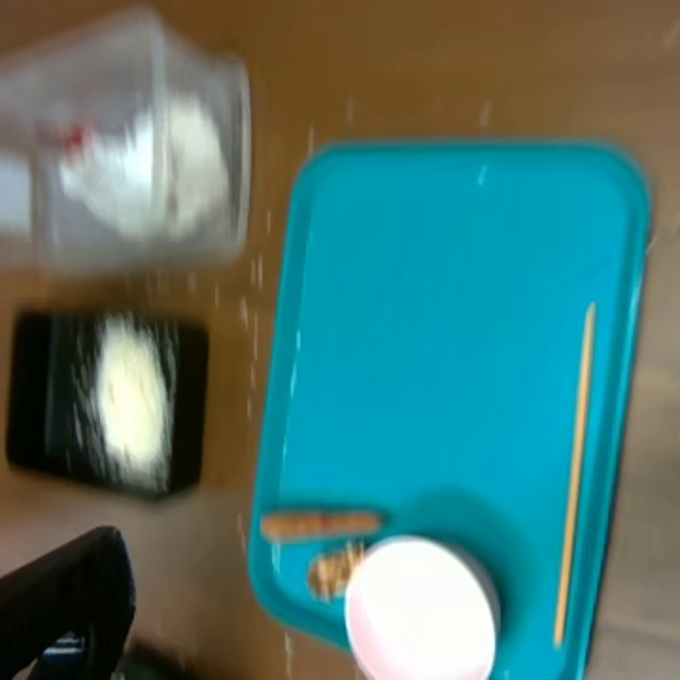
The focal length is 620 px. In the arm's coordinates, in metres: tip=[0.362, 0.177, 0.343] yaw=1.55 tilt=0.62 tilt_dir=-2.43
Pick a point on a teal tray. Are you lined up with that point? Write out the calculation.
Teal tray: pixel (458, 244)
Where the gripper would land, going straight down: (650, 398)
Error right in the picture ≈ -0.142 m
Error up in the picture ≈ 0.114 m
Picture right, in the arm's axes = (cos(yaw), sin(yaw)) = (cos(1.55), sin(1.55)) = (0.021, 1.000)
Picture up, in the arm's axes = (-sin(yaw), cos(yaw)) = (-1.000, 0.021)
Move = error right × picture right + error up × picture up = -0.142 × (0.021, 1.000) + 0.114 × (-1.000, 0.021) = (-0.117, -0.140) m
New position = tip + move = (0.362, 0.177) + (-0.117, -0.140) = (0.245, 0.037) m
Distance to move = √((-0.117)² + (-0.140)²) = 0.182 m
Lined up (within 0.02 m)? 0.182 ≥ 0.02, so no
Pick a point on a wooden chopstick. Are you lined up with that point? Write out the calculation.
Wooden chopstick: pixel (588, 331)
Where the gripper would land, going straight down: (650, 398)
Error right in the picture ≈ -0.041 m
Error up in the picture ≈ 0.045 m
Picture right, in the arm's axes = (cos(yaw), sin(yaw)) = (cos(1.55), sin(1.55)) = (0.021, 1.000)
Picture up, in the arm's axes = (-sin(yaw), cos(yaw)) = (-1.000, 0.021)
Move = error right × picture right + error up × picture up = -0.041 × (0.021, 1.000) + 0.045 × (-1.000, 0.021) = (-0.046, -0.040) m
New position = tip + move = (0.362, 0.177) + (-0.046, -0.040) = (0.316, 0.137) m
Distance to move = √((-0.046)² + (-0.040)²) = 0.061 m
Lined up (within 0.02 m)? 0.061 ≥ 0.02, so no
